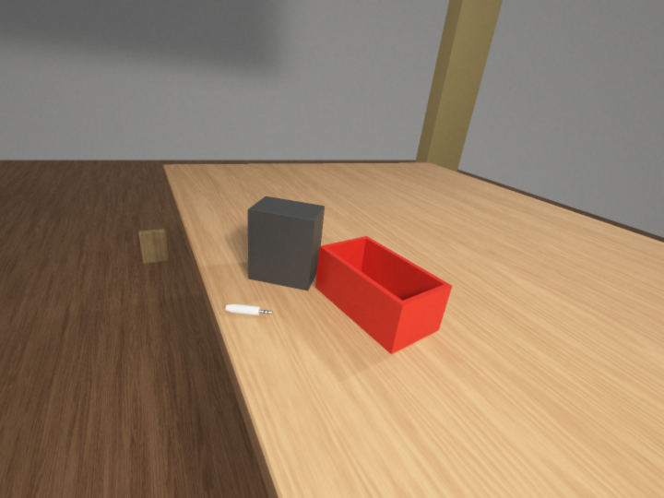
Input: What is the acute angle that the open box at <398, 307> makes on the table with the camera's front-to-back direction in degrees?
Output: 39
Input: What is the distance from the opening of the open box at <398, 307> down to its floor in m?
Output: 0.050
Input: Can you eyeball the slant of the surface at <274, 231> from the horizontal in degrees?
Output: 90
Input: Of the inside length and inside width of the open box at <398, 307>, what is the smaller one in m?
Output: 0.060
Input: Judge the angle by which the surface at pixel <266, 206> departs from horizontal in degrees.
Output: 0
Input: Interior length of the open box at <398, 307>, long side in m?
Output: 0.117
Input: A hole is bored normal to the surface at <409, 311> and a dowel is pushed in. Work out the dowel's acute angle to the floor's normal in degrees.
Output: 90
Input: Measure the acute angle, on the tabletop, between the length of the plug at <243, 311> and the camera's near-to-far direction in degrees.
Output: 89
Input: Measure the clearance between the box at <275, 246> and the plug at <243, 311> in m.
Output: 0.055
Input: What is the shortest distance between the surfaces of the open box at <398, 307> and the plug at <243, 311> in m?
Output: 0.069
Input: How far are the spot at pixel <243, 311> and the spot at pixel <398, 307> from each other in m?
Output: 0.154
